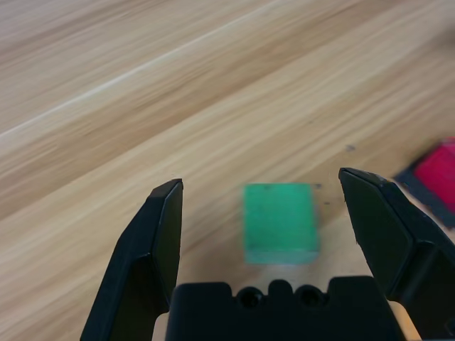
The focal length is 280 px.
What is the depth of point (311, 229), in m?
0.15
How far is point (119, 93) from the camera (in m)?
0.27
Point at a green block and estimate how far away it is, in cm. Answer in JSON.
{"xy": [281, 236], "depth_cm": 14.9}
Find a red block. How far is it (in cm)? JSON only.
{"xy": [435, 170], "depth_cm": 18.4}
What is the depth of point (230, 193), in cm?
20.8
